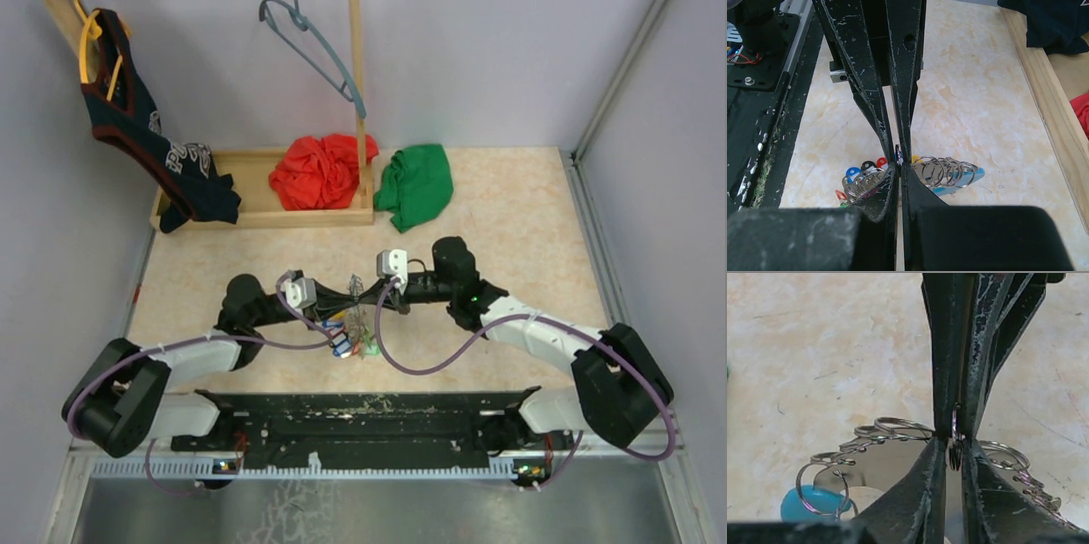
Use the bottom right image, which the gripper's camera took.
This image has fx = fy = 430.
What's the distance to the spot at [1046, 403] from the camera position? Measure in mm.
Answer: 353
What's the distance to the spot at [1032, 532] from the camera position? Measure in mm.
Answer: 74
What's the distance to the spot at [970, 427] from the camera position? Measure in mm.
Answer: 143
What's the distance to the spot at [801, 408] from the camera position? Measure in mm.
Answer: 421
